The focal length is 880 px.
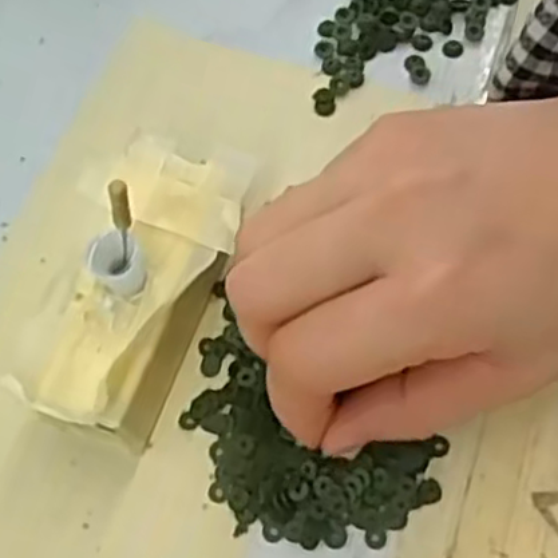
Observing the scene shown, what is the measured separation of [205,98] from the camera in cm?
30.4

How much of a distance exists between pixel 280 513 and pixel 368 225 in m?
0.089

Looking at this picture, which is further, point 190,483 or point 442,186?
point 190,483

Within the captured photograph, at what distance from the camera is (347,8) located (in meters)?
0.309

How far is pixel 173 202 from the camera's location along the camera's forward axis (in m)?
0.252

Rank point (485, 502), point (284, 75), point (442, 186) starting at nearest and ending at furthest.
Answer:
point (442, 186), point (485, 502), point (284, 75)

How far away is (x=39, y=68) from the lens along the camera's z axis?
12.33 inches

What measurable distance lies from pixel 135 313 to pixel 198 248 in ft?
0.081

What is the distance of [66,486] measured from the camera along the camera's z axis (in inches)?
10.22

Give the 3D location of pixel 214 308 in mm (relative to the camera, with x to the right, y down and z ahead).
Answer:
(-20, 9, 274)

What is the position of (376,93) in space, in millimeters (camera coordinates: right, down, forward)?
(34, -64, 300)

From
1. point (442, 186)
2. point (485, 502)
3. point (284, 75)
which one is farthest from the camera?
point (284, 75)

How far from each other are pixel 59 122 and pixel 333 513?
0.160 meters

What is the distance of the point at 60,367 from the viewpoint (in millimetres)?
238

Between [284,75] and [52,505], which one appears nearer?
[52,505]

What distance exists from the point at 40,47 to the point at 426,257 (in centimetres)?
18.5

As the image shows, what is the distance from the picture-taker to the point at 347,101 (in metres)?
0.298

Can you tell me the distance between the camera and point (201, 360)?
26.9 centimetres

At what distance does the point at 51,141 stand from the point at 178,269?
88 millimetres

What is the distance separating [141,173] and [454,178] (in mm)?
95

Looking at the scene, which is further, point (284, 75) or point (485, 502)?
point (284, 75)

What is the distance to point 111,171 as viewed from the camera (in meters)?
0.257

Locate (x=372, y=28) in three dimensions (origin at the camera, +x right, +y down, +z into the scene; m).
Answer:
(0.033, -0.088, 0.303)
